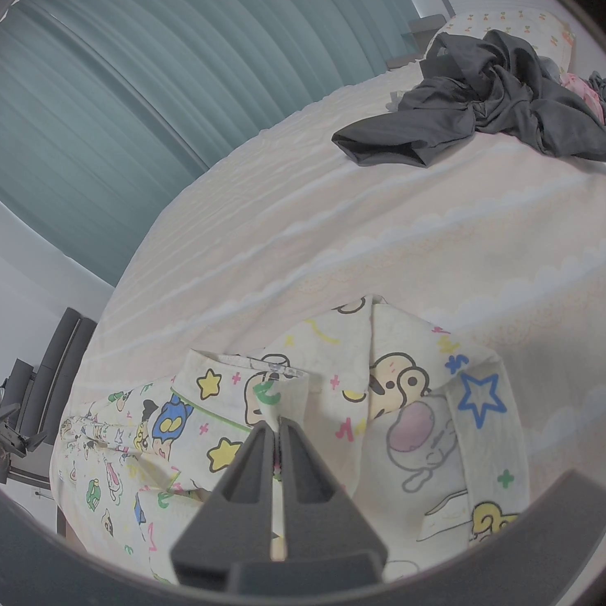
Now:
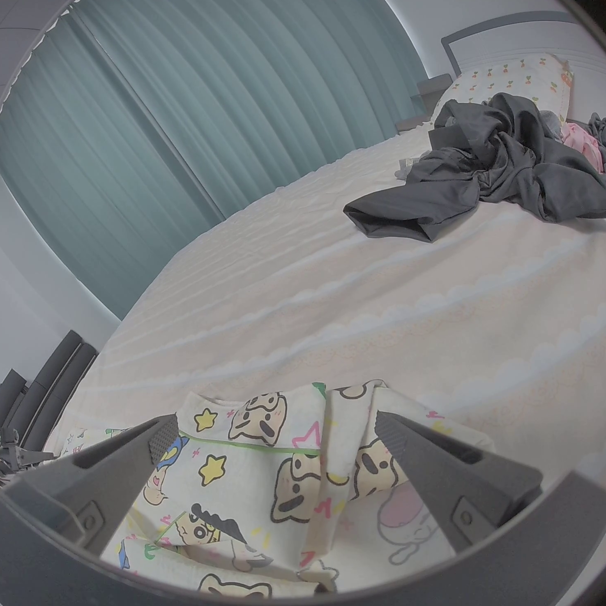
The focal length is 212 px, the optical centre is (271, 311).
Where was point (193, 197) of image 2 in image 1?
[172, 150]
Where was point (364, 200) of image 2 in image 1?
[354, 127]
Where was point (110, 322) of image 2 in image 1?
[105, 291]
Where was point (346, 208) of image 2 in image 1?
[334, 137]
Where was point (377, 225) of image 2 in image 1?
[369, 153]
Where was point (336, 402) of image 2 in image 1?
[335, 320]
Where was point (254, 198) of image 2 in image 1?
[238, 144]
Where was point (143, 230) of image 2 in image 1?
[125, 193]
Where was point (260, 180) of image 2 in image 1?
[244, 127]
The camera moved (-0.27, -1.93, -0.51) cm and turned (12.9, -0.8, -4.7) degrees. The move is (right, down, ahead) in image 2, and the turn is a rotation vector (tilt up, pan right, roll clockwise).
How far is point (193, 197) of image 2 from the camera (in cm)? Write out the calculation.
Match in image 1: (172, 150)
Lens distortion: too large to triangulate
Depth: about 129.7 cm
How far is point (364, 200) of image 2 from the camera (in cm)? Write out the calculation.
Match in image 1: (354, 127)
Lens distortion: too large to triangulate
Depth: about 24.5 cm
